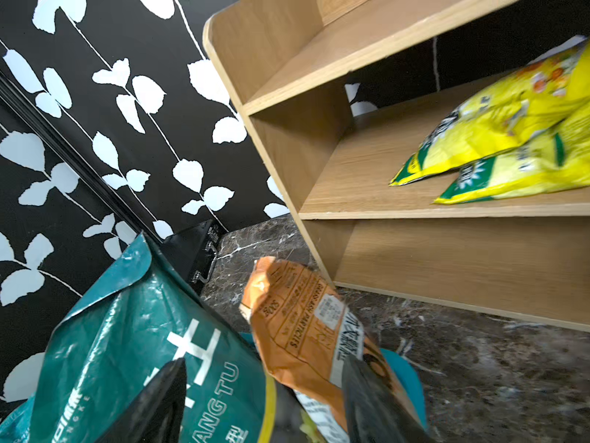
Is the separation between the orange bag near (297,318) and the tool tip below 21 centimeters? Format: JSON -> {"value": true}
